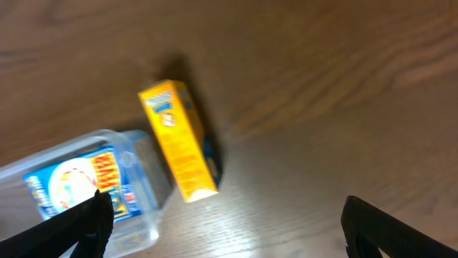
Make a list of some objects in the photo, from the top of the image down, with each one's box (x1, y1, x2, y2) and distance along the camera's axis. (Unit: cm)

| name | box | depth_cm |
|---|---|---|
| yellow box | [139, 80, 221, 202] | 26.6 |
| clear plastic container | [0, 130, 171, 257] | 31.3 |
| blue and yellow box | [23, 147, 141, 222] | 31.2 |

